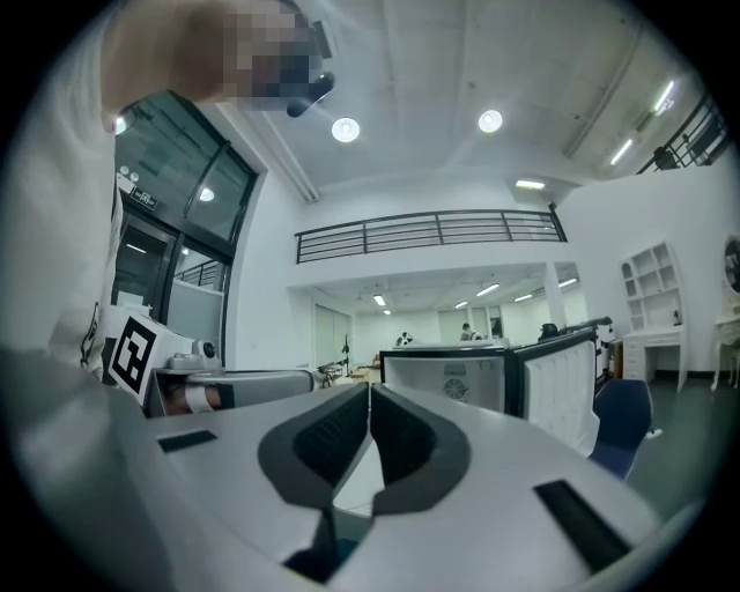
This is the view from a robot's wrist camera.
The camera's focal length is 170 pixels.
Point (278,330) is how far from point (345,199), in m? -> 3.35 meters
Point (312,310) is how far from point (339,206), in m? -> 2.74 meters
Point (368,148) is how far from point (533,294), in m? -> 7.76 meters
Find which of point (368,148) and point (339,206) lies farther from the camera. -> point (339,206)
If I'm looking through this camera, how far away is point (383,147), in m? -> 3.05 meters
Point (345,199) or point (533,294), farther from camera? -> point (533,294)
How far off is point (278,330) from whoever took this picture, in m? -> 3.00 meters
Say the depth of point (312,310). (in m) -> 4.45 meters
